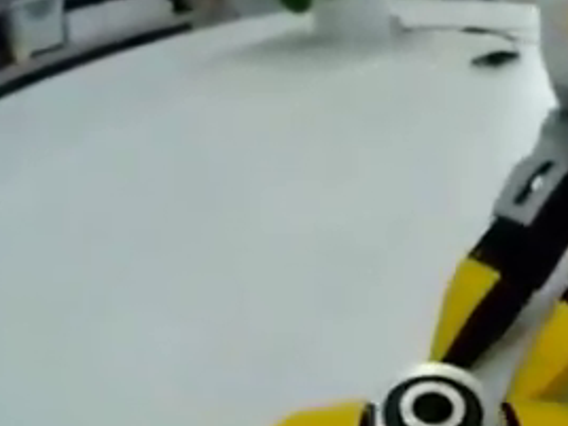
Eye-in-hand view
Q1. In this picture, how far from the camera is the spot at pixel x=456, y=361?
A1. 15 centimetres

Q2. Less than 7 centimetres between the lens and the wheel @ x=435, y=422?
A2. nope

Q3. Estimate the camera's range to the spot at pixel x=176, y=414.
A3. 16 centimetres

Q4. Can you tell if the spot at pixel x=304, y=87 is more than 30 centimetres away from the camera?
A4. yep

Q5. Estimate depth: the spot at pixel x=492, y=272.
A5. 15 centimetres

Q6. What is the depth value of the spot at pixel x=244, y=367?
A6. 18 centimetres

